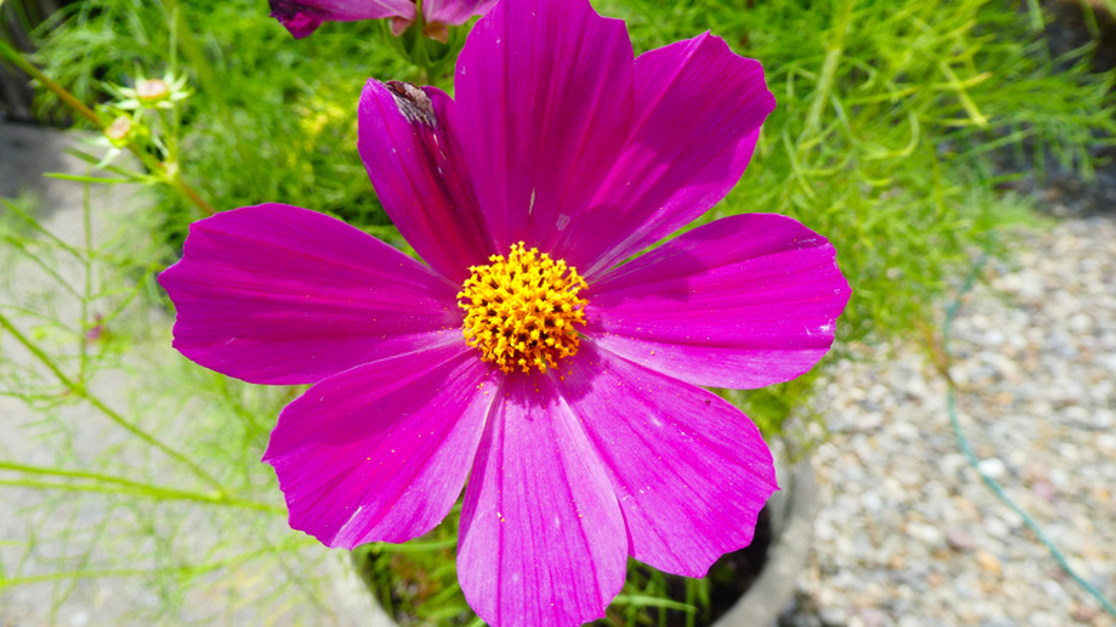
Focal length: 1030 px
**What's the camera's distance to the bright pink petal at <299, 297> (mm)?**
Relative to the camera, the bright pink petal at <299, 297> sits at a depth of 107 mm.

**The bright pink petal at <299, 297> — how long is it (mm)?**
In real life, the bright pink petal at <299, 297> is about 31 mm long.

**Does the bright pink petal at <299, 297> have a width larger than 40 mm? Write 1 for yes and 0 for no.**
0

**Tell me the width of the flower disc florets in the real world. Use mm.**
The flower disc florets has a width of 15 mm.

